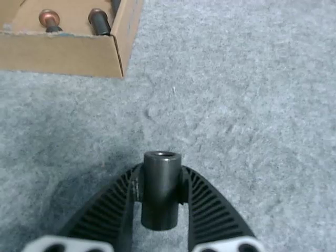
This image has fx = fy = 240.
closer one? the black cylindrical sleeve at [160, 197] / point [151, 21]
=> black cylindrical sleeve at [160, 197]
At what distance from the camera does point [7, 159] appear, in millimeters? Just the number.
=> 185
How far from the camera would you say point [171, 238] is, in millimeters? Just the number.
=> 158
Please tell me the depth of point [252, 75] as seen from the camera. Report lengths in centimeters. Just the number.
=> 23.7
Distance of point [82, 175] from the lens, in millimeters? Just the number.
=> 180
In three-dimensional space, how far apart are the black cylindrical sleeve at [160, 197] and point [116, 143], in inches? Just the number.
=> 3.6
